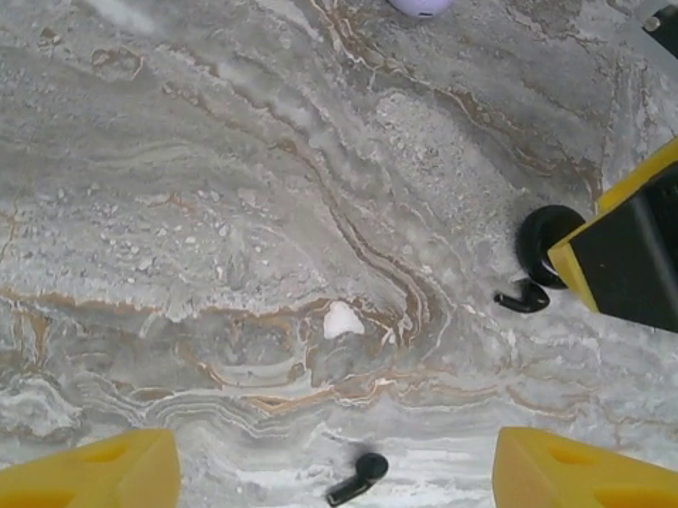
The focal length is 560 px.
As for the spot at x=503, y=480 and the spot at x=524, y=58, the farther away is the spot at x=524, y=58.
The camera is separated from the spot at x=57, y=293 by 0.226 meters.
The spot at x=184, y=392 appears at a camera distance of 0.240 meters.
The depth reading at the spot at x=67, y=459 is 0.074 meters.
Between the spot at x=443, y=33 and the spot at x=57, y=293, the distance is 0.255 meters.
